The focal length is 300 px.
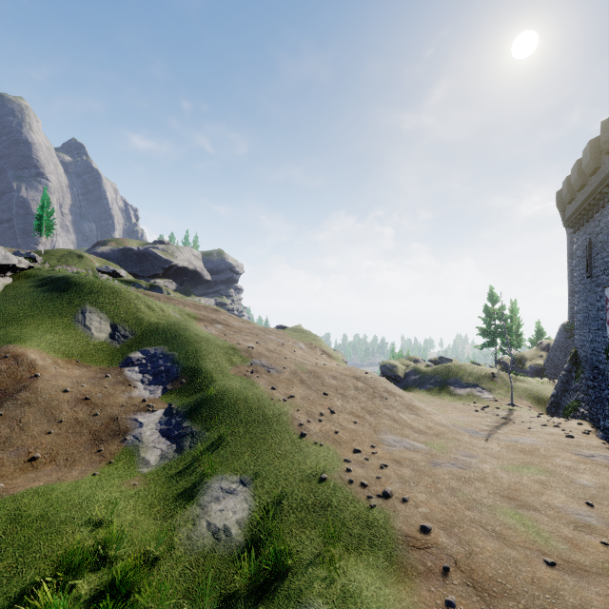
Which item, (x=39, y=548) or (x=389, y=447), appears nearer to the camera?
(x=39, y=548)

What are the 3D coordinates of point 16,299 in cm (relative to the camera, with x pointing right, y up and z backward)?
(-2080, 38, -2200)

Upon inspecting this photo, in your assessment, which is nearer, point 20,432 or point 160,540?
point 160,540

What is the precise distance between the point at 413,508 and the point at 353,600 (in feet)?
11.4

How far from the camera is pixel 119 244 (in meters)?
68.8

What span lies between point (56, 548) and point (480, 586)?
32.3 ft

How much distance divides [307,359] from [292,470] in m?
13.0

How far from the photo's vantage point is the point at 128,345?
70.4ft

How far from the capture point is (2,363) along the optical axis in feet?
50.5

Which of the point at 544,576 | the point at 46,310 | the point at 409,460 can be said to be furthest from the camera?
the point at 46,310

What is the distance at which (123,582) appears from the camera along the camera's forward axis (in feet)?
22.7

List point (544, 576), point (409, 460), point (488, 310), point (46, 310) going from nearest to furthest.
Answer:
1. point (544, 576)
2. point (409, 460)
3. point (46, 310)
4. point (488, 310)

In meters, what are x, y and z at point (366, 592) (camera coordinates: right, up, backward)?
(1.31, -6.06, -6.41)

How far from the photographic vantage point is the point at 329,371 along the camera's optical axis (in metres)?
21.0

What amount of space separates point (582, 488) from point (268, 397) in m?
12.7

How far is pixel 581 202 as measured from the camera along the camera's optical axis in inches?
843

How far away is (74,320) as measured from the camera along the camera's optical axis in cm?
2150

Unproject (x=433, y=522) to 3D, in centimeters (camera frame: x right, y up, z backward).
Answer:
(351, -594, -829)

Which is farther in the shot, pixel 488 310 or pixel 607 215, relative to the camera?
pixel 488 310

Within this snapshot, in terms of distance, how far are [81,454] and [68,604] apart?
686 cm

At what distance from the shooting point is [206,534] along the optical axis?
872 cm

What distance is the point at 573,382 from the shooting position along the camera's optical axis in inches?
905

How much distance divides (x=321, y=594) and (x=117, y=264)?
2694 inches
